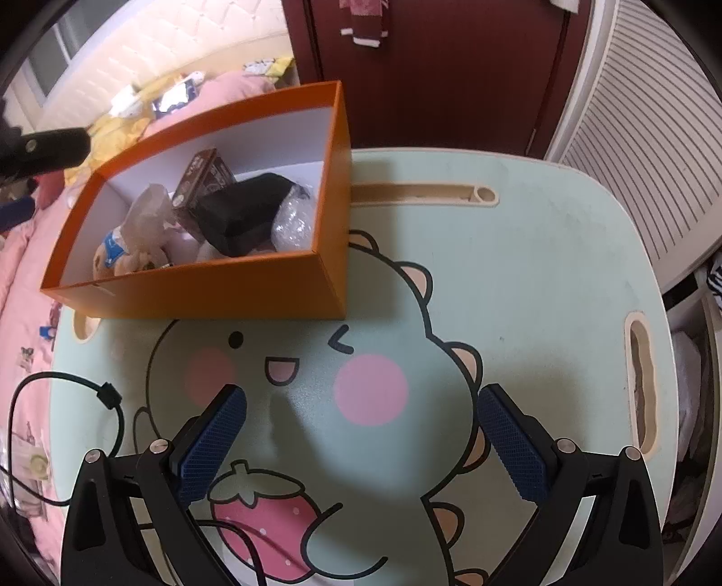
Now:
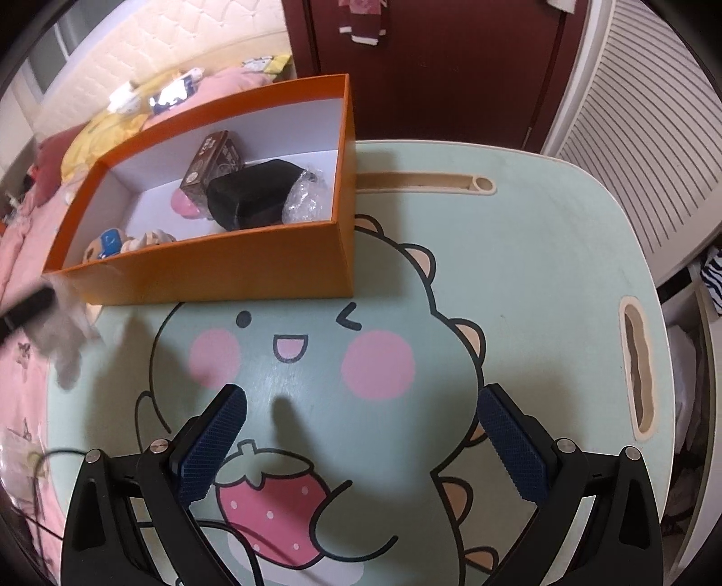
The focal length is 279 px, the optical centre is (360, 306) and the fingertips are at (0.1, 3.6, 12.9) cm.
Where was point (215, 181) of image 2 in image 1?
[204, 200]
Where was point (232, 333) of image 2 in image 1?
[225, 353]
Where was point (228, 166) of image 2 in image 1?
[216, 186]
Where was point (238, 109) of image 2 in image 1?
[231, 120]
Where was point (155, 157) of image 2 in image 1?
[150, 168]
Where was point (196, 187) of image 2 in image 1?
[182, 211]
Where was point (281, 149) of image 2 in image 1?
[274, 160]
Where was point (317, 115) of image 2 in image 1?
[309, 125]
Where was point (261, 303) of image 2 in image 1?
[252, 322]
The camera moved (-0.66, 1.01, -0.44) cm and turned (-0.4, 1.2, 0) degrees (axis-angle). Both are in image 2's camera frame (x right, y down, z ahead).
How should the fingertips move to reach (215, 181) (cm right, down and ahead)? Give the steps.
In image 1: (204, 200)
Lens distortion: too large to triangulate
Estimated depth ≈ 13.0 cm
Right of the camera ≈ -8.1 cm
Down from the camera ≈ -7.0 cm
From the fingertips = (right, down, depth) − fingertips = (-8.1, -7.0, 13.0) − (0.1, 3.6, 12.9) = (-8.2, -10.6, 0.1) cm
Between the fingers? no
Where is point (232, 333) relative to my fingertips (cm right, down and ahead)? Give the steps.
In image 1: (225, 353)
Lens distortion: too large to triangulate
Estimated depth ≈ 14.4 cm
Right of the camera ≈ -7.2 cm
Down from the camera ≈ 1.5 cm
From the fingertips = (right, down, depth) − fingertips = (-7.2, 1.5, 14.4) − (0.1, 3.6, 12.9) = (-7.3, -2.1, 1.5) cm
Between the fingers? no
